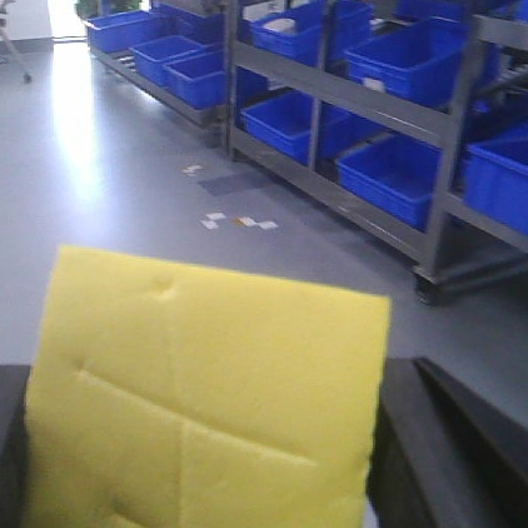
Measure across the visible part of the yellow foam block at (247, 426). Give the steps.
True span ≈ 5.2 cm
Edge pixels: (26, 398), (371, 443)
Span in the image = √((371 − 26)² + (443 − 398)²) = 348 px
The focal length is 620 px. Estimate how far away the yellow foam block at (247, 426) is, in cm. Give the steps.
Distance = focal length × true span ÷ span in the image = 620 × 5.2 ÷ 348 = 9.3 cm
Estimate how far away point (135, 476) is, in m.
0.090
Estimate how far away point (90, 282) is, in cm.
9.6
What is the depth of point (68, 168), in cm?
289.1
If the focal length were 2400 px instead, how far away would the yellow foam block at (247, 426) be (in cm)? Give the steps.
Distance = focal length × true span ÷ span in the image = 2400 × 5.2 ÷ 348 = 35.9 cm
